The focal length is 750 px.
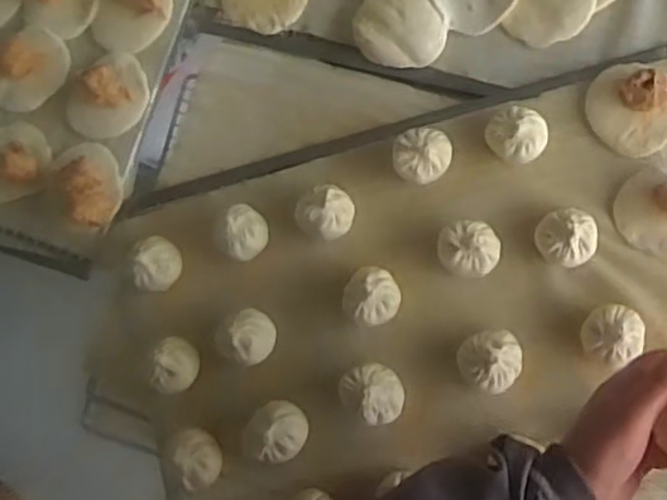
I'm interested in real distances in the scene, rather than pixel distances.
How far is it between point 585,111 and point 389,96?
197 millimetres

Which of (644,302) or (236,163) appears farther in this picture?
(236,163)

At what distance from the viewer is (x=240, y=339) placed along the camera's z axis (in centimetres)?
71.0

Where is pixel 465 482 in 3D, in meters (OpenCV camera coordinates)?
(0.082, 0.144, 0.458)

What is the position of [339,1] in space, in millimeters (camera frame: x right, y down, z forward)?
(6, -260, 783)

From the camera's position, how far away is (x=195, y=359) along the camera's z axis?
74.5 centimetres

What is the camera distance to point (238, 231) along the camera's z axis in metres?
0.721

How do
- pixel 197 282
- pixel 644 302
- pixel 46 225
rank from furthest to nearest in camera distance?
pixel 46 225
pixel 197 282
pixel 644 302

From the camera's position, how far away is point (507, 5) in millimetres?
746

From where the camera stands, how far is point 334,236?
72.4 cm

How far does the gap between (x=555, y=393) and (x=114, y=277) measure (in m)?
0.456

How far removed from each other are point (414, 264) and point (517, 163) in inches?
5.40

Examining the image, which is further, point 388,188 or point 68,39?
point 68,39

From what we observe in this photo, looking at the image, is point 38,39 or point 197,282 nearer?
point 197,282

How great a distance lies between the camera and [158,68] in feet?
2.688

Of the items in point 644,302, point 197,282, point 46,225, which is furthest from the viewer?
point 46,225

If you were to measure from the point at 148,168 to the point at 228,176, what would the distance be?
96 mm

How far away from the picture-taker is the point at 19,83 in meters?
0.848

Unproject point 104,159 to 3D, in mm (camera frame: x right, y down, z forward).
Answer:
(-238, -94, 789)

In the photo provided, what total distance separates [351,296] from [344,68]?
24.4 cm

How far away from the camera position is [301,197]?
0.745 m

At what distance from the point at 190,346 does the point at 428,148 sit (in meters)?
0.304

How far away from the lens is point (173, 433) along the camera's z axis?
0.750 m
